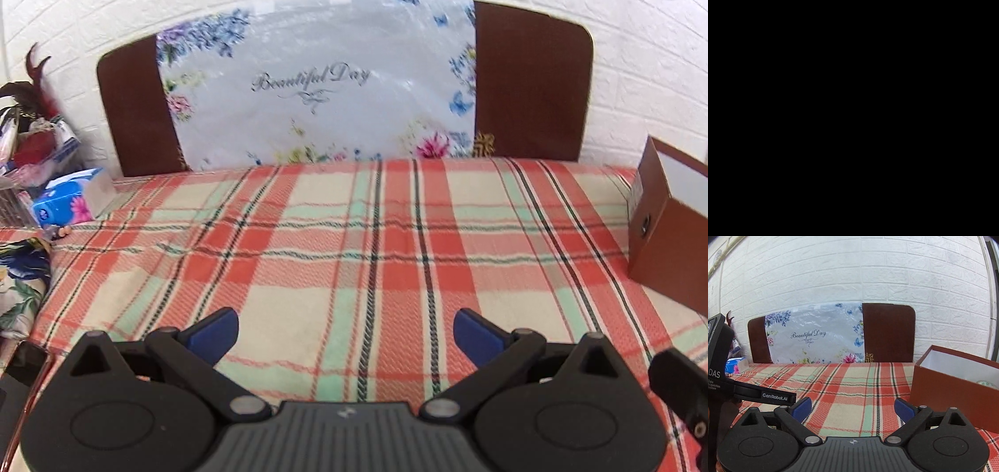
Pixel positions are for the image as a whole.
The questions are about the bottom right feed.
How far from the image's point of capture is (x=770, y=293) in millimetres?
540

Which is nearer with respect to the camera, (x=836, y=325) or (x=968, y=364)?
(x=968, y=364)

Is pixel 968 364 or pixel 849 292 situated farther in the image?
pixel 849 292

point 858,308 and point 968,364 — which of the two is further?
point 858,308

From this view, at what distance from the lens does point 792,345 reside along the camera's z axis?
57.5 centimetres

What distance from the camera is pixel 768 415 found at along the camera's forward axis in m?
0.073

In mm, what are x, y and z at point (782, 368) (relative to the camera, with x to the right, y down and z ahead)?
(-294, 57, 521)

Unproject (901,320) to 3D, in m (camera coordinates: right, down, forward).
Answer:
(0.182, -0.129, 0.498)

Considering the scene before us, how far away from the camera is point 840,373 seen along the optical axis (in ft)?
1.508

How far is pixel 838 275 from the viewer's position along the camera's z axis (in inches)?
19.49

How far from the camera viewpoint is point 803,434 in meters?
0.055

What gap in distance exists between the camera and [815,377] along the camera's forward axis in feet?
1.449

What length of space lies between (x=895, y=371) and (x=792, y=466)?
44.2 cm

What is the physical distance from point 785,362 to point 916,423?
65.0 cm

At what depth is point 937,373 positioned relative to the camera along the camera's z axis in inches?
8.84

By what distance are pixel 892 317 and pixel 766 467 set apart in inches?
21.02

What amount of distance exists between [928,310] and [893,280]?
18.5 cm
